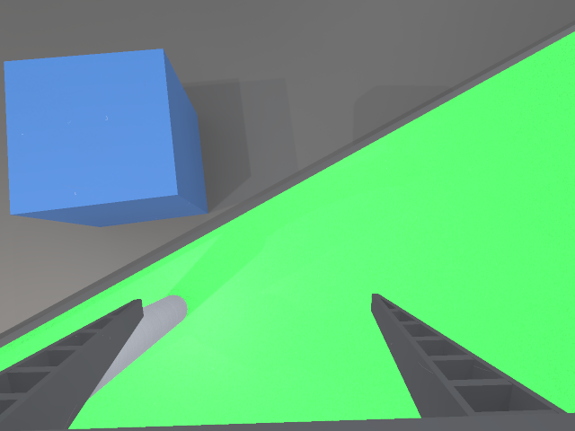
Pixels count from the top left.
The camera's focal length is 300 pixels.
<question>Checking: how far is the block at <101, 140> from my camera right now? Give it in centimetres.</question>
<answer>10.1 centimetres.</answer>
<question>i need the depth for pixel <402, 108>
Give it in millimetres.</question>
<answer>167 millimetres.</answer>
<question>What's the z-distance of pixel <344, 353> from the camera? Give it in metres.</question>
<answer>0.951 metres.</answer>
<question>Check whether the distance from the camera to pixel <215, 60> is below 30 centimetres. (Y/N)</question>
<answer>Y.</answer>
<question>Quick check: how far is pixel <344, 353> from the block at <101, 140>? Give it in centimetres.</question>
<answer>99.6 centimetres.</answer>
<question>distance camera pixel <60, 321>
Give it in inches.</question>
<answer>35.7 inches.</answer>
